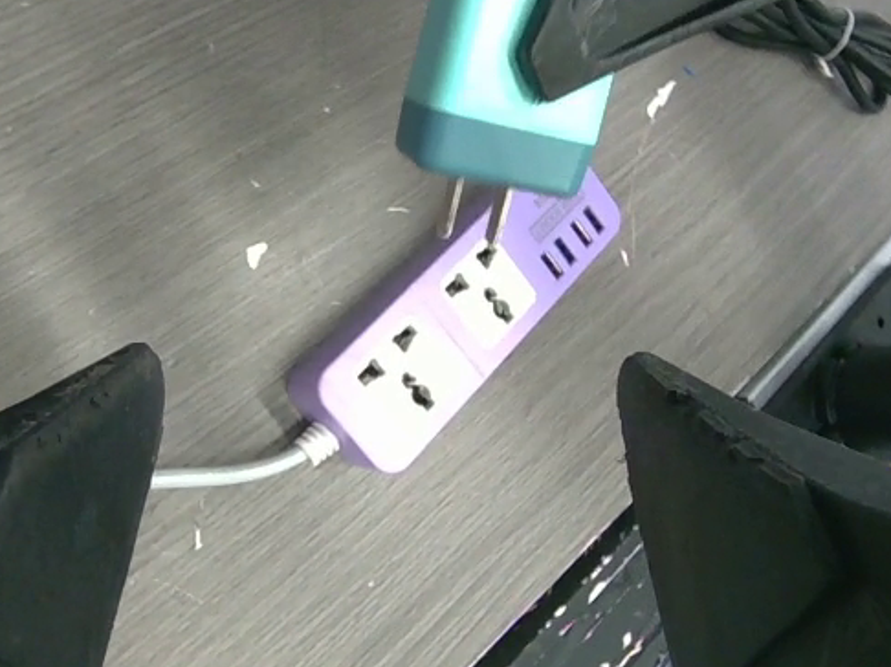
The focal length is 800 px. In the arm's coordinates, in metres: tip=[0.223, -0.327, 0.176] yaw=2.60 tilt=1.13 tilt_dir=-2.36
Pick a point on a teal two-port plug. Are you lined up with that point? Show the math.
Teal two-port plug: pixel (490, 136)
Going straight down, the gripper lands at: (195, 394)
Gap right in the image: about 0.023 m
Gap up in the image: about 0.049 m
Image right, in the arm's axes = (cos(yaw), sin(yaw)) = (cos(2.60), sin(2.60)) = (-0.857, 0.516)
Image up, in the arm's axes = (-sin(yaw), cos(yaw)) = (-0.516, -0.857)
Move = gap right * image right + gap up * image up = 0.023 * (-0.857, 0.516) + 0.049 * (-0.516, -0.857) = (-0.045, -0.030) m
Target = tip + move = (0.223, -0.327) + (-0.045, -0.030) = (0.178, -0.357) m
Length of the move = sqrt((-0.045)^2 + (-0.030)^2) = 0.054 m
Lined up (within 0.02 m)? 0.054 >= 0.02, so no
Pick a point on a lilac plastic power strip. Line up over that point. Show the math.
Lilac plastic power strip: pixel (398, 367)
Going straight down, the gripper lands at: (195, 394)
Gap right in the image: about 0.067 m
Gap up in the image: about 0.010 m
Image right, in the arm's axes = (cos(yaw), sin(yaw)) = (cos(2.60), sin(2.60)) = (-0.857, 0.516)
Image up, in the arm's axes = (-sin(yaw), cos(yaw)) = (-0.516, -0.857)
Move = gap right * image right + gap up * image up = 0.067 * (-0.857, 0.516) + 0.010 * (-0.516, -0.857) = (-0.063, 0.026) m
Target = tip + move = (0.223, -0.327) + (-0.063, 0.026) = (0.160, -0.301) m
Length of the move = sqrt((-0.063)^2 + 0.026^2) = 0.068 m
Lined up to begin with (within 0.02 m)? 0.068 >= 0.02, so no
